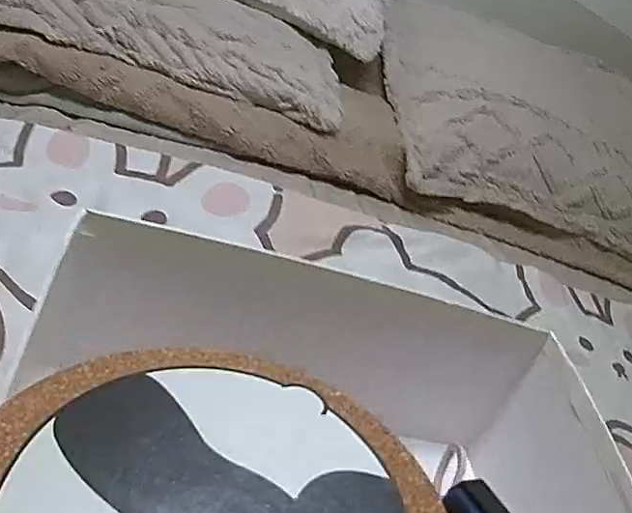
distance the white box at (295, 284) and pixel (8, 164)
In centimetres, please.
About 34.6cm
between pixel (421, 384) and the folded blanket at (53, 4) which is further from camera
The folded blanket at (53, 4)
What's nearer the camera in this picture, pixel (3, 282) or the white box at (295, 284)?
The white box at (295, 284)
Okay, pixel (556, 207) versus pixel (268, 202): which one's closer to the camera?
Pixel (268, 202)
How far does the camera sit from pixel (8, 164)? In centimetres, please.
About 50.1cm
Work out how far pixel (273, 468) is from the folded blanket at (53, 4). In centimetres, please.
About 68.8cm
